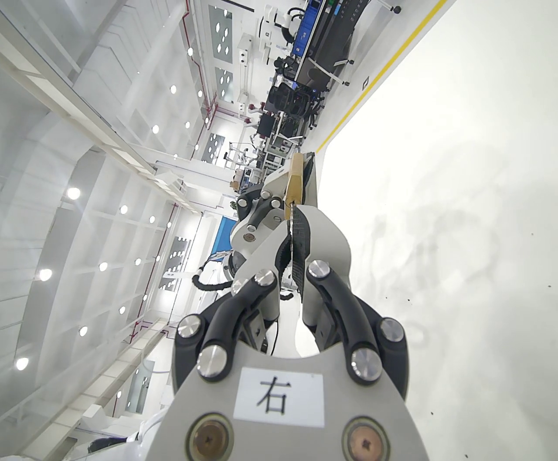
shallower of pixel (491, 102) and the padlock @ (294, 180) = the padlock @ (294, 180)
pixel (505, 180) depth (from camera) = 16.5 cm
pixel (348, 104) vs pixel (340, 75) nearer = pixel (348, 104)
